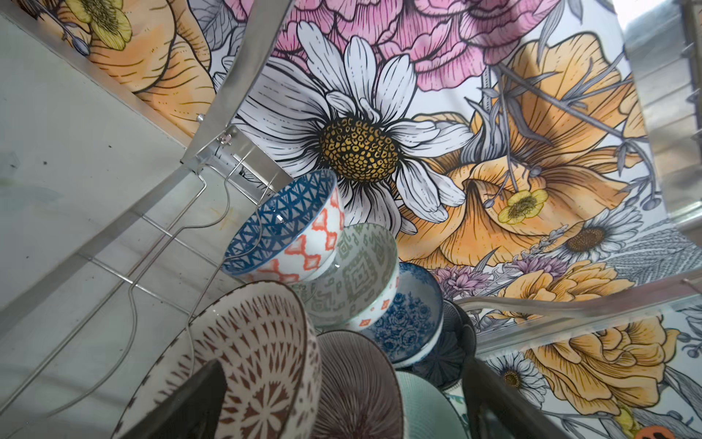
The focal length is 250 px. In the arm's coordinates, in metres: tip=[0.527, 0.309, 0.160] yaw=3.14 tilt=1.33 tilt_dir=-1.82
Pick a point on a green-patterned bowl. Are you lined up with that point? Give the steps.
Green-patterned bowl: pixel (357, 273)
Going straight down, the gripper lands at: (312, 383)
Error right in the picture ~ 0.100 m
Error up in the picture ~ 0.128 m
Picture right, in the arm's axes = (cos(yaw), sin(yaw)) = (cos(3.14), sin(3.14)) = (-1.000, 0.002)
Picture up, in the arm's axes = (-sin(yaw), cos(yaw)) = (-0.002, -1.000)
Move = error right * picture right + error up * picture up = 0.100 * (-1.000, 0.002) + 0.128 * (-0.002, -1.000) = (-0.100, -0.128) m
New position = tip + move = (0.527, 0.309) + (-0.100, -0.128) = (0.427, 0.181) m
Distance to move = sqrt((-0.100)**2 + (-0.128)**2) = 0.162 m
Lined up (within 0.02 m)? 0.162 >= 0.02, so no
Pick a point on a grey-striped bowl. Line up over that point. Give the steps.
Grey-striped bowl: pixel (357, 384)
Going straight down, the gripper lands at: (312, 383)
Error right in the picture ~ 0.076 m
Error up in the picture ~ 0.020 m
Picture right, in the arm's axes = (cos(yaw), sin(yaw)) = (cos(3.14), sin(3.14)) = (-1.000, 0.002)
Picture up, in the arm's axes = (-sin(yaw), cos(yaw)) = (-0.002, -1.000)
Move = error right * picture right + error up * picture up = 0.076 * (-1.000, 0.002) + 0.020 * (-0.002, -1.000) = (-0.076, -0.020) m
New position = tip + move = (0.527, 0.309) + (-0.076, -0.020) = (0.451, 0.289) m
Distance to move = sqrt((-0.076)**2 + (-0.020)**2) = 0.079 m
Lined up to begin with (within 0.02 m)? 0.079 >= 0.02, so no
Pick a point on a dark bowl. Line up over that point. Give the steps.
Dark bowl: pixel (452, 350)
Going straight down, the gripper lands at: (312, 383)
Error right in the picture ~ 0.257 m
Error up in the picture ~ 0.084 m
Picture right, in the arm's axes = (cos(yaw), sin(yaw)) = (cos(3.14), sin(3.14)) = (-1.000, 0.002)
Picture up, in the arm's axes = (-sin(yaw), cos(yaw)) = (-0.002, -1.000)
Move = error right * picture right + error up * picture up = 0.257 * (-1.000, 0.002) + 0.084 * (-0.002, -1.000) = (-0.257, -0.083) m
New position = tip + move = (0.527, 0.309) + (-0.257, -0.083) = (0.270, 0.226) m
Distance to move = sqrt((-0.257)**2 + (-0.083)**2) = 0.270 m
Lined up to begin with (within 0.02 m)? 0.270 >= 0.02, so no
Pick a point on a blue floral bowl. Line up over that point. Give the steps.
Blue floral bowl: pixel (410, 316)
Going straight down, the gripper lands at: (312, 383)
Error right in the picture ~ 0.187 m
Error up in the picture ~ 0.108 m
Picture right, in the arm's axes = (cos(yaw), sin(yaw)) = (cos(3.14), sin(3.14)) = (-1.000, 0.002)
Picture up, in the arm's axes = (-sin(yaw), cos(yaw)) = (-0.002, -1.000)
Move = error right * picture right + error up * picture up = 0.187 * (-1.000, 0.002) + 0.108 * (-0.002, -1.000) = (-0.187, -0.108) m
New position = tip + move = (0.527, 0.309) + (-0.187, -0.108) = (0.340, 0.201) m
Distance to move = sqrt((-0.187)**2 + (-0.108)**2) = 0.216 m
Lined up to begin with (within 0.02 m)? 0.216 >= 0.02, so no
